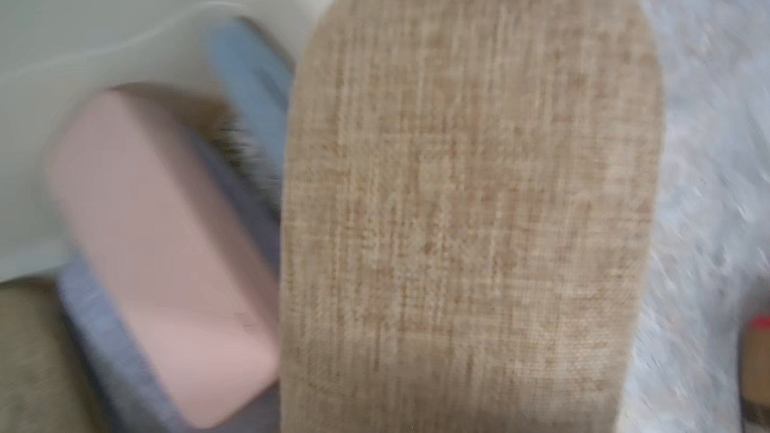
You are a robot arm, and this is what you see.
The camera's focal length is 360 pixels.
Q: What's the pink case located at (x=177, y=263)'s width?
A: 119 millimeters
B: 74 millimeters
A: B
Q: The pink case located at (x=177, y=263) — real length?
A: 92 millimeters
B: 163 millimeters
A: B
Q: what's the real distance the storage bin located at (x=73, y=3) to the pink case located at (x=177, y=263)
A: 114 millimeters
B: 27 millimeters
C: 55 millimeters
D: 13 millimeters
A: A
Q: What distance separates the storage bin from the camera?
A: 89 millimeters
B: 286 millimeters
C: 160 millimeters
D: 50 millimeters
A: C
Q: In this picture, how far from the camera is the pink case located at (x=177, y=263)?
A: 178 millimeters
B: 94 millimeters
C: 337 millimeters
D: 640 millimeters
A: A
